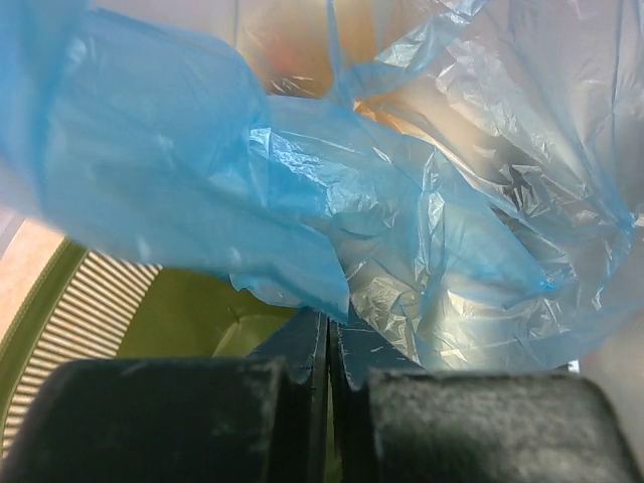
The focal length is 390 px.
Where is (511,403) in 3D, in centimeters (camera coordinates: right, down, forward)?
(1.5, 1.3, 3.2)

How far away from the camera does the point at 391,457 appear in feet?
0.098

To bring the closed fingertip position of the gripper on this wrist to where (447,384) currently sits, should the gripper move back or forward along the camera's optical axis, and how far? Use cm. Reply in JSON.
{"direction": "back", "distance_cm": 11.6}

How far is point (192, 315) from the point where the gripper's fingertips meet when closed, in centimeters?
33.0

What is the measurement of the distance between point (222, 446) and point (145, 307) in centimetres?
36.0

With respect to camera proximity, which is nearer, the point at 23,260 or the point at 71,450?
the point at 71,450

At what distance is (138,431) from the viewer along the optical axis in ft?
0.102

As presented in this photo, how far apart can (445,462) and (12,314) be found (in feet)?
2.276

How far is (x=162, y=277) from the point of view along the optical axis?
0.365 m

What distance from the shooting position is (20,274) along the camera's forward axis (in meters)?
0.576

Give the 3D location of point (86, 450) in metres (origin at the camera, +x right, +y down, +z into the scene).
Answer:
(-0.019, 0.016, 0.030)

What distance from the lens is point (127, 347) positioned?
1.103ft

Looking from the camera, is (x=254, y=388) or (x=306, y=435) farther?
(x=306, y=435)

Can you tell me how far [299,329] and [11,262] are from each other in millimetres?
676

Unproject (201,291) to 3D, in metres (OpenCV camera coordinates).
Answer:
(-0.140, 0.055, 0.437)

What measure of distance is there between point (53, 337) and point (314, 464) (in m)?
0.258

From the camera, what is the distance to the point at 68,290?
0.267 m

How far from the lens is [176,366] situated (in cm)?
3.4

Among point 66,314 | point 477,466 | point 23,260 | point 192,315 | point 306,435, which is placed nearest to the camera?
point 477,466

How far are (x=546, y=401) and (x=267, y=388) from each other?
0.024 m

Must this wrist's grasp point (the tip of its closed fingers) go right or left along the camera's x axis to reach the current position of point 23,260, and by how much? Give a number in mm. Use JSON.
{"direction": "left", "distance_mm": 459}

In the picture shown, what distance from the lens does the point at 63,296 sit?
0.263 m

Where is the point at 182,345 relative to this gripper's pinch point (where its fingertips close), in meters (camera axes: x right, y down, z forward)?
(-0.161, 0.095, 0.284)

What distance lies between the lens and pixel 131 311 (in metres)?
0.335

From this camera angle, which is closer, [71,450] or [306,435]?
[71,450]

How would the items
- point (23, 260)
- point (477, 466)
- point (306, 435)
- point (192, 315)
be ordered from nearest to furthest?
point (477, 466)
point (306, 435)
point (192, 315)
point (23, 260)
